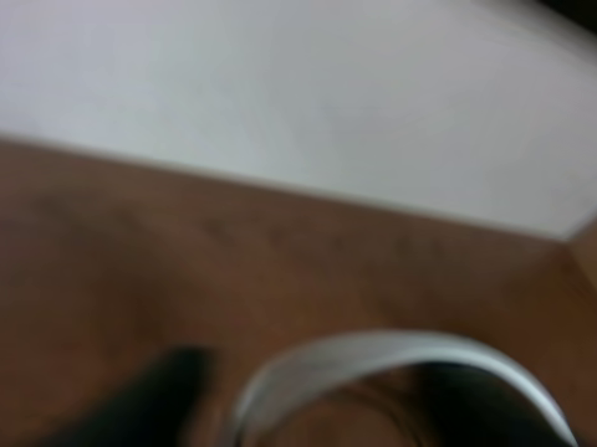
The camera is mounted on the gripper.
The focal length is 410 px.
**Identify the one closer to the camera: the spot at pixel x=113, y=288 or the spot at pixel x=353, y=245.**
Going with the spot at pixel x=113, y=288.

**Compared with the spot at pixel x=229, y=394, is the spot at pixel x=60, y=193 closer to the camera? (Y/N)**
N

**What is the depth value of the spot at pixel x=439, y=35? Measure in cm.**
Depth: 52.5 cm.

